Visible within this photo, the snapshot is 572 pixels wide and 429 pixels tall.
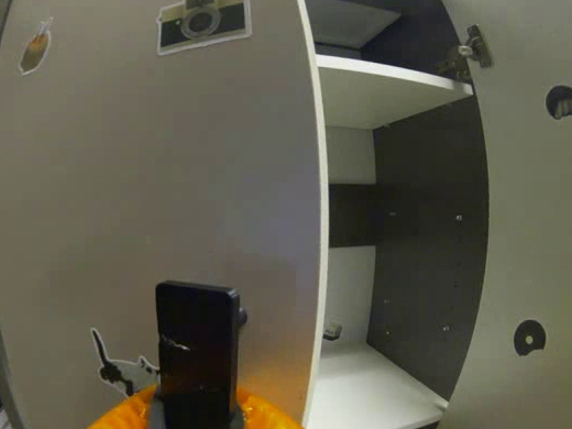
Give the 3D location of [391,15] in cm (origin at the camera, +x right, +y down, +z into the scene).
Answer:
(19.0, -34.4, 45.5)

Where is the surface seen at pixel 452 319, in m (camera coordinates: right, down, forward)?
(0.237, 0.152, 0.425)

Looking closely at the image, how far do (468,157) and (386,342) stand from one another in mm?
386

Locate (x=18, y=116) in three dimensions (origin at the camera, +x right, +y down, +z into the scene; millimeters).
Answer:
(-187, -87, 191)

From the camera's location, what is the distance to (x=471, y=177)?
1.299 feet

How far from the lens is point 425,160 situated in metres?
0.494

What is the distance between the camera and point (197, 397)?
103 millimetres

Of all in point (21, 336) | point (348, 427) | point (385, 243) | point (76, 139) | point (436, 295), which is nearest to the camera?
point (76, 139)

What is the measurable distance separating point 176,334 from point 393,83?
0.375 metres

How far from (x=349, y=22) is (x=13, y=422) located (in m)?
0.749

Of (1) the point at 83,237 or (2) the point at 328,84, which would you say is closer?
(1) the point at 83,237

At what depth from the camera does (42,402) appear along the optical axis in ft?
0.671

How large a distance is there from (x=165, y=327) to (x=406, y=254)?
0.505 m

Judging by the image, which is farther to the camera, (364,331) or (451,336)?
(364,331)

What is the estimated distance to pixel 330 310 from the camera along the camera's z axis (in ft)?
2.101

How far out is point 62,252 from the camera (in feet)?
0.592

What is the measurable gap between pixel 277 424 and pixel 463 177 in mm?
408

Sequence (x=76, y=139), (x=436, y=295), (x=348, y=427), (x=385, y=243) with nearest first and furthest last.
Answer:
1. (x=76, y=139)
2. (x=348, y=427)
3. (x=436, y=295)
4. (x=385, y=243)

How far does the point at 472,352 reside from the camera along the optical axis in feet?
1.162

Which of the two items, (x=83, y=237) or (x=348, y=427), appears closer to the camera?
(x=83, y=237)

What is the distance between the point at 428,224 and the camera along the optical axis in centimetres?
49.3

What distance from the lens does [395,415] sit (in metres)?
0.390

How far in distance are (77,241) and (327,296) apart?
0.524 metres
